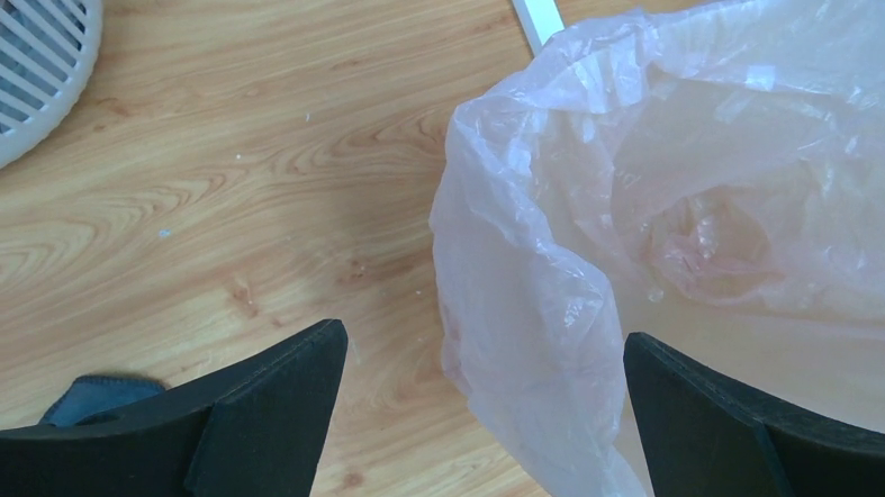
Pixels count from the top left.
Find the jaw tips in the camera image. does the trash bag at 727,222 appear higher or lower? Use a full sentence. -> The trash bag at 727,222 is higher in the camera image.
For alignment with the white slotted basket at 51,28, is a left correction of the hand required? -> yes
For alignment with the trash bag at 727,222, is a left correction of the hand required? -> no
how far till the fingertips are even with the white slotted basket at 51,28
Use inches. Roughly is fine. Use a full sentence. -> Depth-wise, along the approach, the white slotted basket at 51,28 lies in front of the fingers by 9 inches.
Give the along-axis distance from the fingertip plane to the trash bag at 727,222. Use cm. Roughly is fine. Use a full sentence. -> Projected onto the approach axis, the distance from the fingertips to the trash bag at 727,222 comes to 16 centimetres.
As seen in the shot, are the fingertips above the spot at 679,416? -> Yes.
